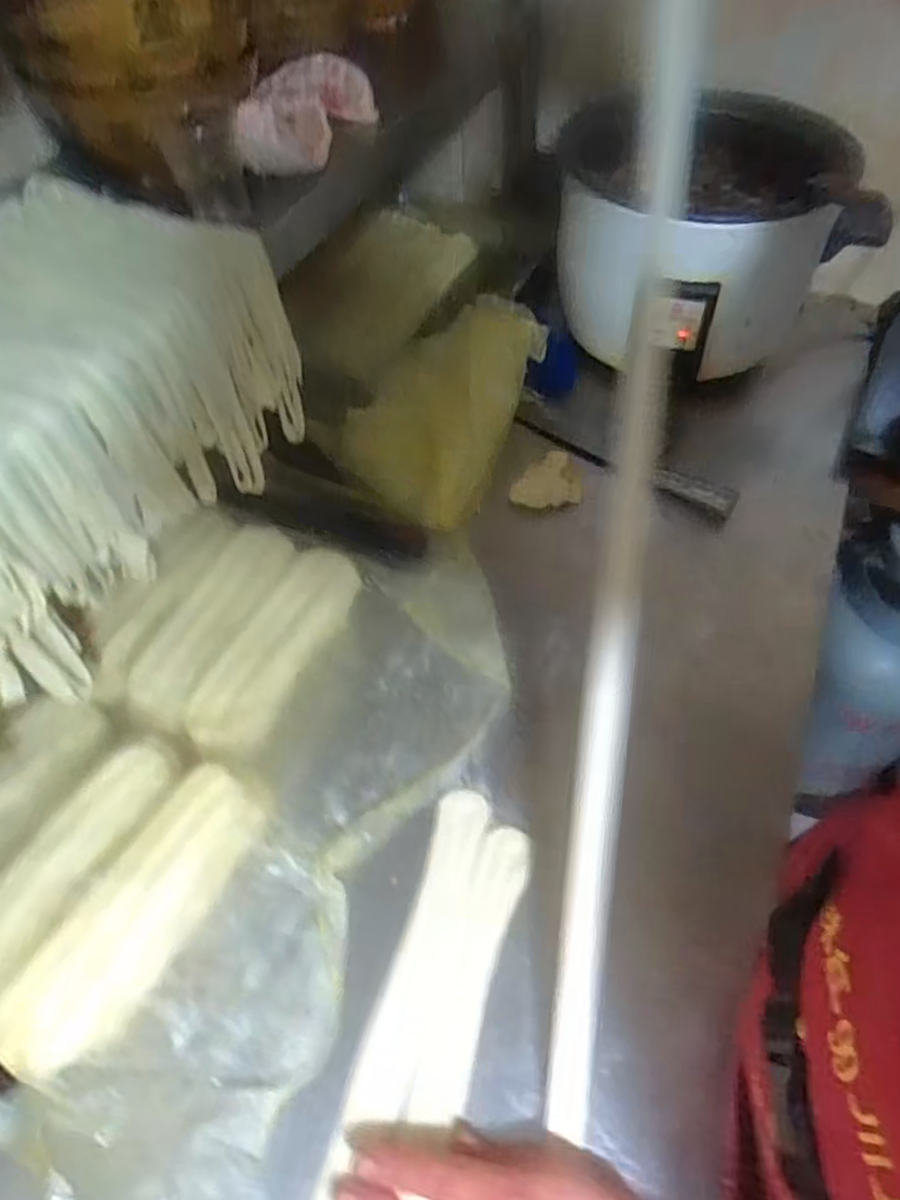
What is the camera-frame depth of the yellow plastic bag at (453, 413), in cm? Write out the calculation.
Opposite edges: (501, 299), (409, 520)
Real span across the line of sight ≈ 27.3 cm
Apparent span = √((501 − 409)² + (520 − 299)²) = 239 px
Focal length ≈ 720 px
Distance = focal length × real span ÷ apparent span = 720 × 27.3 ÷ 239 = 82.2 cm
